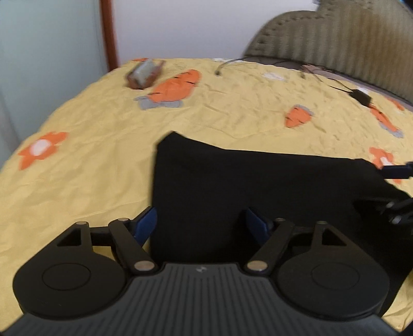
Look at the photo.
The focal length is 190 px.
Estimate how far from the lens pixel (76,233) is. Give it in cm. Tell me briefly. Approximately 7.8cm.
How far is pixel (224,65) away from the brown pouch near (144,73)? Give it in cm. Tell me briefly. approx 27.7cm
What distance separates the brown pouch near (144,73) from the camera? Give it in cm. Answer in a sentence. It's about 40.1cm away.
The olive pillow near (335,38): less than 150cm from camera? Yes
